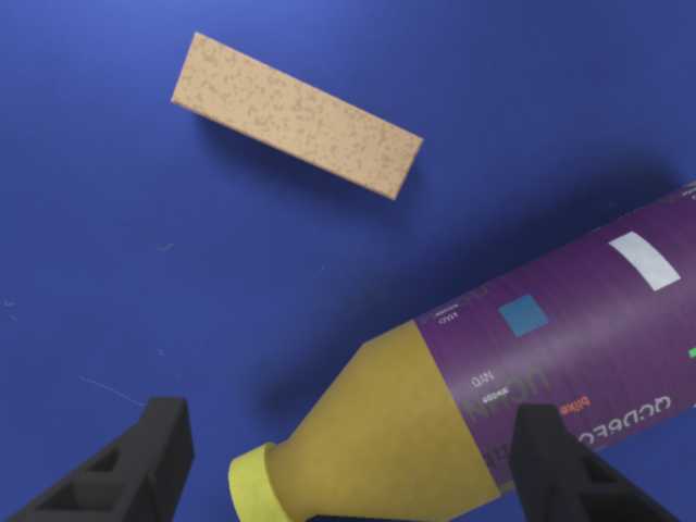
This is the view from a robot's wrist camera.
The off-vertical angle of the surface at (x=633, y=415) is 74°.
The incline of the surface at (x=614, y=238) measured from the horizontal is 84°.
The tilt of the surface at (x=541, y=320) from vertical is 37°.
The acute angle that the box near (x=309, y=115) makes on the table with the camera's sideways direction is 24°.
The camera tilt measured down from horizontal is 72°.
